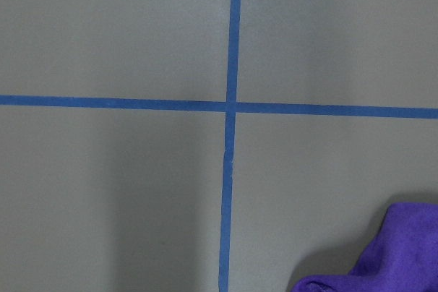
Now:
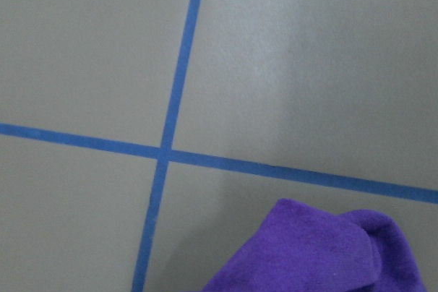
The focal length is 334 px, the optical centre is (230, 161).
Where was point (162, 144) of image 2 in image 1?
[228, 99]
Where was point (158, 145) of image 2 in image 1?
[224, 100]
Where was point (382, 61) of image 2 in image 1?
[405, 5]
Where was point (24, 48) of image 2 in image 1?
[80, 23]
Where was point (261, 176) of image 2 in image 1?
[314, 115]
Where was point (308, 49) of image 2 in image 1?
[342, 0]
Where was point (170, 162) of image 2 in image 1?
[237, 113]
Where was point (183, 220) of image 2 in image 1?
[255, 159]
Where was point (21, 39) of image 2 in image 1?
[75, 15]
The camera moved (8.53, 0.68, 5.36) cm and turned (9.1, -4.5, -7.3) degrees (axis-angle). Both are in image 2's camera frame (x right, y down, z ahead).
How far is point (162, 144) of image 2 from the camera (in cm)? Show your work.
In image 1: (228, 99)
Lens distortion: small
Without the rotation = (228, 99) rotated by (-9.1, 4.5, 7.3) degrees = (259, 154)
Disparity in x = 259 - 162 = 97 px
Pixels from centre = 259 - 230 = 29 px
Depth = (focal length × move right - pixels from centre × move ahead) / disparity = (334 × 8.53 - 29 × 5.36) / 97 = (2849.02 - 155.44) / 97 = 2693.58 / 97 = 27.8 cm
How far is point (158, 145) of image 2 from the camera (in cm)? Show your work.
In image 1: (224, 100)
Lens distortion: small
Without the rotation = (224, 100) rotated by (-9.1, 4.5, 7.3) degrees = (254, 155)
Disparity in x = 254 - 158 = 96 px
Pixels from centre = 254 - 230 = 24 px
Depth = (focal length × move right - pixels from centre × move ahead) / disparity = (334 × 8.53 - 24 × 5.36) / 96 = (2849.02 - 128.64) / 96 = 2720.38 / 96 = 28.3 cm
